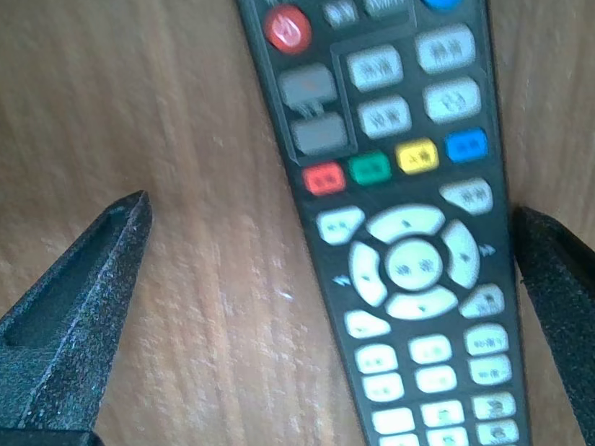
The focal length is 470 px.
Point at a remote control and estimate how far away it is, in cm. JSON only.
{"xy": [370, 31], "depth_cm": 10.5}
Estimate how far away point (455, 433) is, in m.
0.154
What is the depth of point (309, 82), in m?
0.111
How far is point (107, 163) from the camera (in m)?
0.131
